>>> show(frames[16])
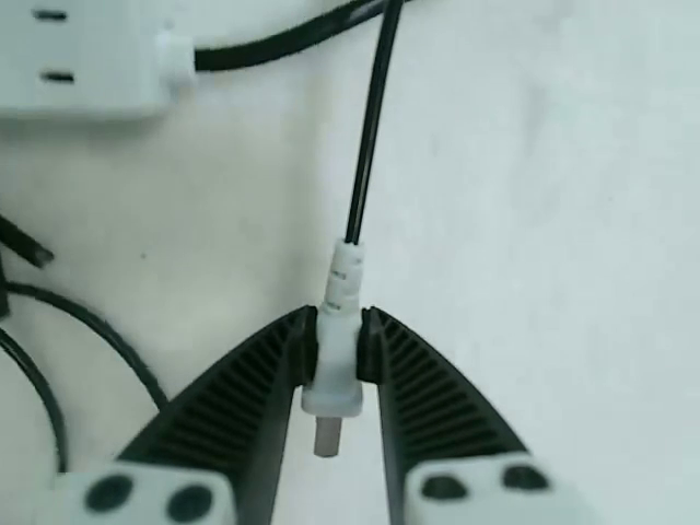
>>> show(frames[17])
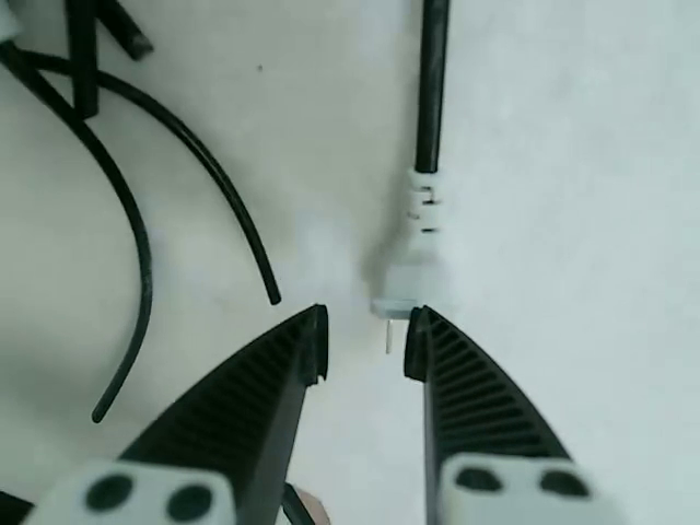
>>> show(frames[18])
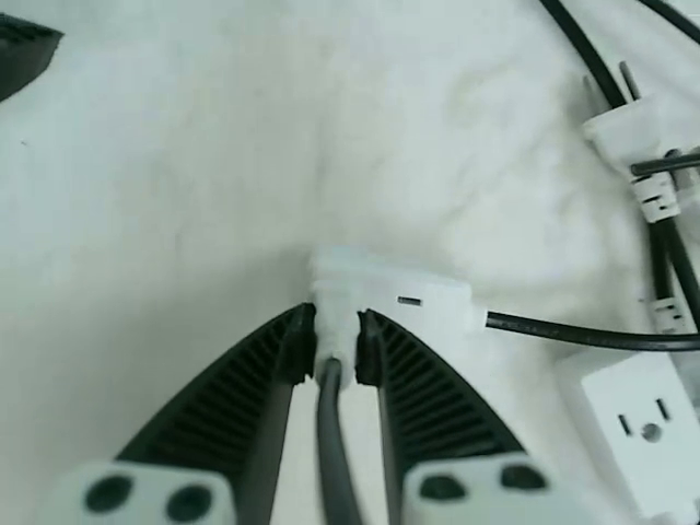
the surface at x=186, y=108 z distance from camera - 16cm
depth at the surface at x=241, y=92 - 17cm
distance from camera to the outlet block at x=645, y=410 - 15cm
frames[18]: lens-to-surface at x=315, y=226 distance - 16cm
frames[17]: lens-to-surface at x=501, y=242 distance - 13cm
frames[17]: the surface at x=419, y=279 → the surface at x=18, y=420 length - 16cm
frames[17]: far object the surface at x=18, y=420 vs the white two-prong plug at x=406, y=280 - the surface at x=18, y=420
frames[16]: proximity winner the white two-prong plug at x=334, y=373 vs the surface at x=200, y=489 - the surface at x=200, y=489
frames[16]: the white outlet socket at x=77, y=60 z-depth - 12cm
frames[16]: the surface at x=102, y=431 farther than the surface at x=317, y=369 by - 3cm
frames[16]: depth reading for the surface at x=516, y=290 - 16cm
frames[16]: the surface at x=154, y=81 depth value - 12cm
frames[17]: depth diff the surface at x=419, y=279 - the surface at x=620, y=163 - 2cm
